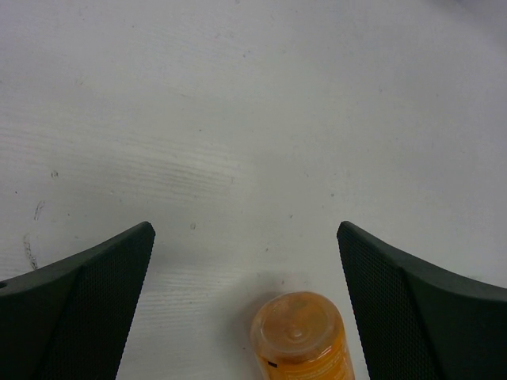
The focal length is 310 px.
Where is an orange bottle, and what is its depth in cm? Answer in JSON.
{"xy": [298, 332], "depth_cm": 20.3}
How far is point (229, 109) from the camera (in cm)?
23.9
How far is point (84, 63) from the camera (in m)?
0.193
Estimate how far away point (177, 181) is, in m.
0.217
